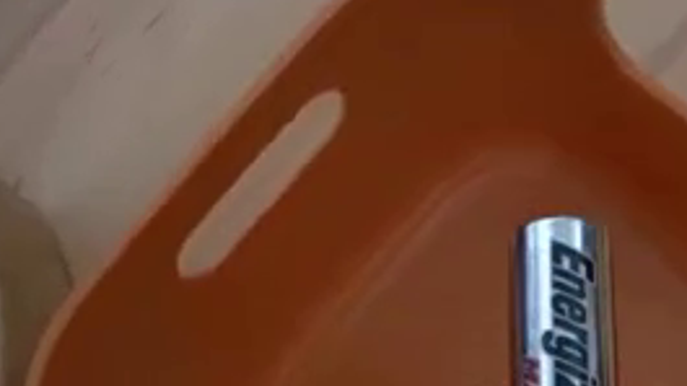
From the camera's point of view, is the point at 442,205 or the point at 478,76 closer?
the point at 478,76

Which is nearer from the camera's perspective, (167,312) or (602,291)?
(602,291)

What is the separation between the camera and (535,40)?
0.597 ft

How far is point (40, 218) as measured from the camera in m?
0.254

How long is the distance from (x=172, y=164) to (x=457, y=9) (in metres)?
0.109

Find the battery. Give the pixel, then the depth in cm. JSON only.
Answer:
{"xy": [558, 361], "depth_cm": 9.9}

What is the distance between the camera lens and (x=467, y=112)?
208 millimetres

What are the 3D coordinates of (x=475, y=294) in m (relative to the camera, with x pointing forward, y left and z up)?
(0.213, -0.034, -0.026)

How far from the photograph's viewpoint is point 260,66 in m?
0.251

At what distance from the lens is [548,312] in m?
0.102

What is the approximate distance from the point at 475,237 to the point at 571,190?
0.028 m

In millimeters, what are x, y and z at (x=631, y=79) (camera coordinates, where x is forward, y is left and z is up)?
(171, -60, 24)

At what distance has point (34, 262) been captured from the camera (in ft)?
0.771

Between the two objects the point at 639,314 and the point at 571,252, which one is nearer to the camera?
the point at 571,252

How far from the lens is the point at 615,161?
8.06 inches

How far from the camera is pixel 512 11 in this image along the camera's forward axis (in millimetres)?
174

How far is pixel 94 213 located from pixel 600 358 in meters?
0.184

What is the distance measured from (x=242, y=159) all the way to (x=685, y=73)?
0.409ft
